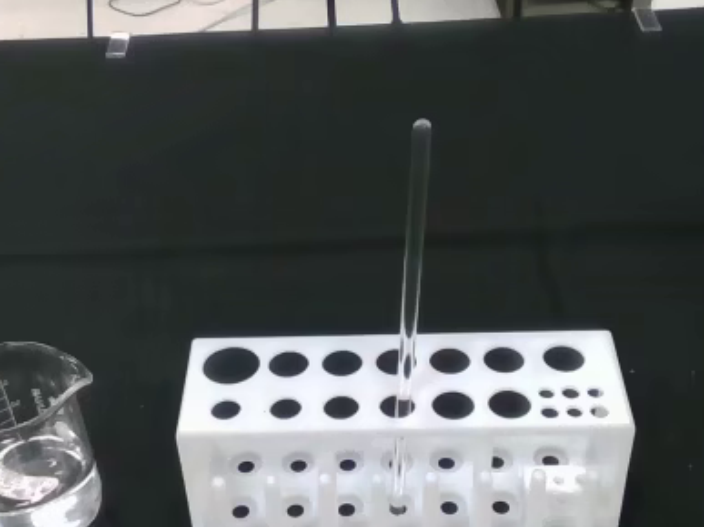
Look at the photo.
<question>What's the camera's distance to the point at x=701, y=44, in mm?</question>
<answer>1016 millimeters</answer>
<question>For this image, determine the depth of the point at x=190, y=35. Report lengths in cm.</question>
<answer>105.9 centimeters</answer>
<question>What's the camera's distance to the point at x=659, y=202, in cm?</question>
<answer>83.3 centimeters</answer>
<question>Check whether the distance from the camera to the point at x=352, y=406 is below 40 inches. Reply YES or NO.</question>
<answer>YES</answer>
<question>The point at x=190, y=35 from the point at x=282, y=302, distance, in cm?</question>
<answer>40.1 centimeters</answer>
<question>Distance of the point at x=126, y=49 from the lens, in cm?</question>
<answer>104.1 centimeters</answer>
